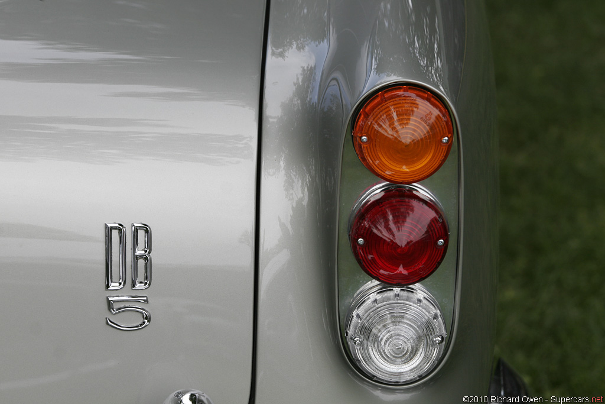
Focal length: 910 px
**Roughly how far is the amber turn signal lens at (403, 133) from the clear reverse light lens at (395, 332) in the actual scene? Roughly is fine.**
The distance is about 6 inches.

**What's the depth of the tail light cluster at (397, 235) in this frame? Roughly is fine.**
Around 25 inches.

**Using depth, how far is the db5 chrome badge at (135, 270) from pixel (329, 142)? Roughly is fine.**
6 inches or so.

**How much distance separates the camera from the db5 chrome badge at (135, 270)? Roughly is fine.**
25 inches from the camera.

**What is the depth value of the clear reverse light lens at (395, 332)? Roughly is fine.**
It's roughly 26 inches from the lens.

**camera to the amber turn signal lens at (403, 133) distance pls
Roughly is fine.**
Its depth is about 25 inches.

